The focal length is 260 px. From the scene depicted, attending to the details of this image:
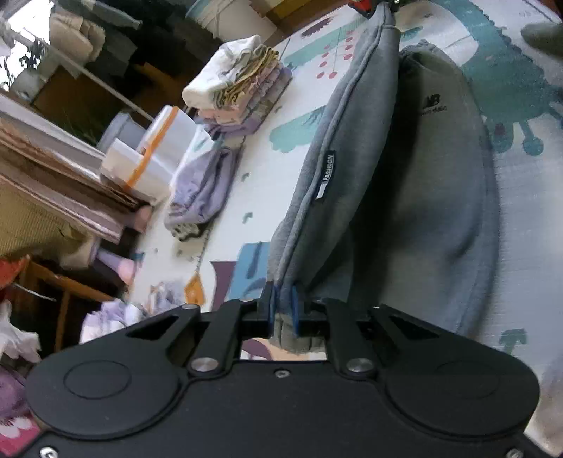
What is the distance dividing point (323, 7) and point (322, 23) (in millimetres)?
320

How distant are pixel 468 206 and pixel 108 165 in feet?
3.397

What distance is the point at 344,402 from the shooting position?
0.154ft

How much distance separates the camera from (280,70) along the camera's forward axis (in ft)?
1.905

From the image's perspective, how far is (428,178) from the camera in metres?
0.238

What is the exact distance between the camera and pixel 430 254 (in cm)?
20.8

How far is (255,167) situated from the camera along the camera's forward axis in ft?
1.678

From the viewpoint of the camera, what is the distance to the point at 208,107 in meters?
0.531

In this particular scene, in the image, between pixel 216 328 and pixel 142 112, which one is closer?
pixel 216 328

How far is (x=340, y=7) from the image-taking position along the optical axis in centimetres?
70.8

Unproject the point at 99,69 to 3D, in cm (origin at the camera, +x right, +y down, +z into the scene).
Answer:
(-100.6, -85.3, 95.6)

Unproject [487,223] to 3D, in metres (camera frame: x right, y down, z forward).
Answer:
(0.178, -0.003, 0.179)

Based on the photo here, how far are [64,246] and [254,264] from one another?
3.154ft

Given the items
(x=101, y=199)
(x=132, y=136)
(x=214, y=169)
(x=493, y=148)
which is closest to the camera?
(x=493, y=148)

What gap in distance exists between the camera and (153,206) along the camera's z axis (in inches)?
39.45

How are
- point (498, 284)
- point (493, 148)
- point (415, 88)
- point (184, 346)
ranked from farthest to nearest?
point (415, 88) > point (493, 148) > point (498, 284) > point (184, 346)

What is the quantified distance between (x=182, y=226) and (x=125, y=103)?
43.28 inches

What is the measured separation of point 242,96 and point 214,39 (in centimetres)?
110.9

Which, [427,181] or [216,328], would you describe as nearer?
[216,328]

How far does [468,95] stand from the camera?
230 millimetres

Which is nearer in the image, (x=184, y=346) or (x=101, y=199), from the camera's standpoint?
(x=184, y=346)

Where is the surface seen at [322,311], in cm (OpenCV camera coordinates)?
(1.5, 3.4, 10.2)

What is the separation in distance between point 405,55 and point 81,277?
1187 mm
